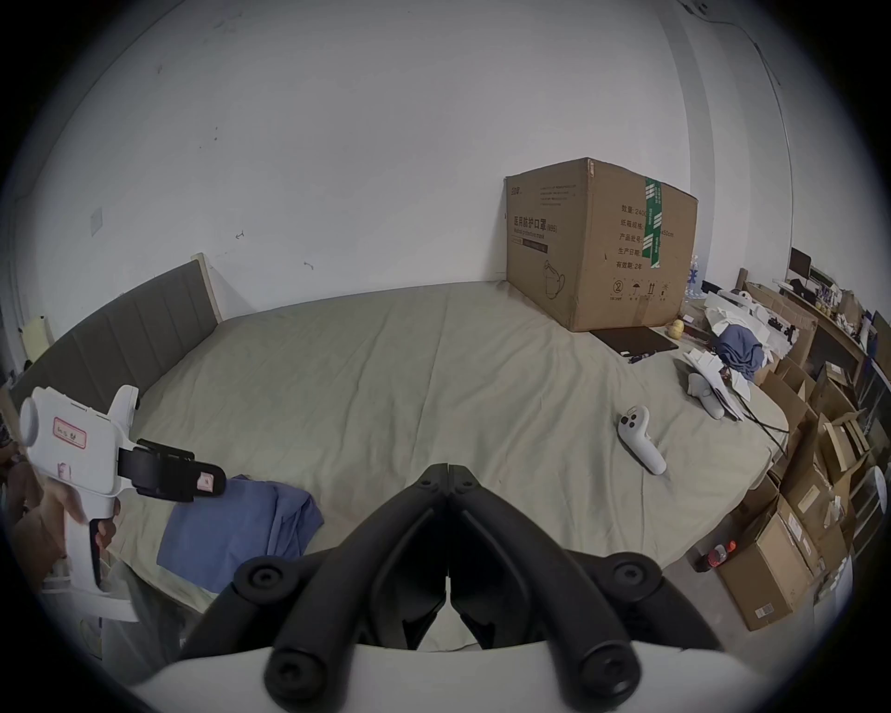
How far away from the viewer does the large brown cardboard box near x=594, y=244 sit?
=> Roughly 59.6 centimetres.
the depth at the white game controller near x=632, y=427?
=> Roughly 35.9 centimetres.
